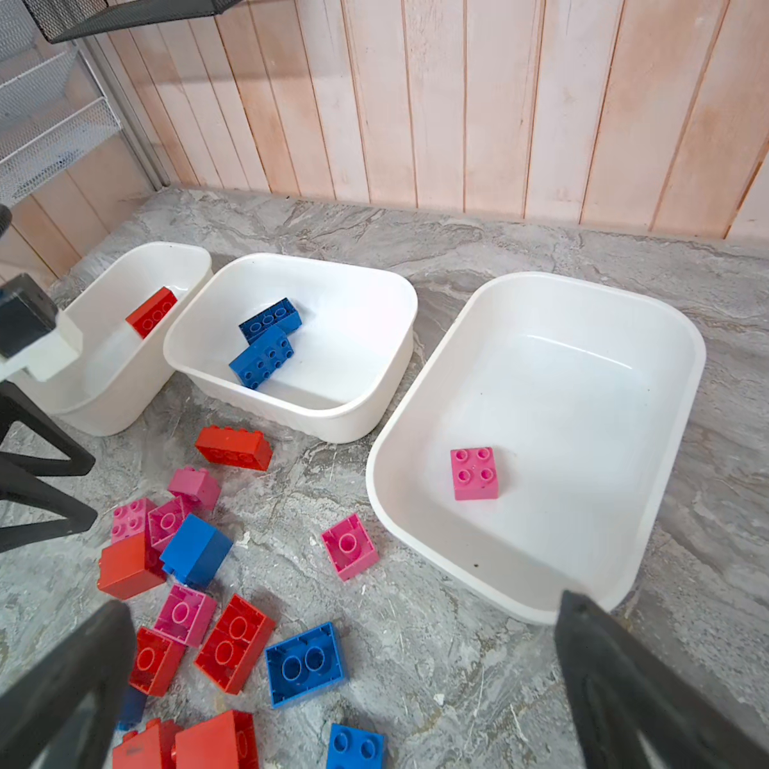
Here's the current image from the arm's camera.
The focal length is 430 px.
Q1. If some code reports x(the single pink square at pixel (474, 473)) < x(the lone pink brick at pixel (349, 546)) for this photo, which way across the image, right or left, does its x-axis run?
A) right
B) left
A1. B

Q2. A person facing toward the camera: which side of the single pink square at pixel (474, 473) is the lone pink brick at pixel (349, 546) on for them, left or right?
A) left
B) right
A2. B

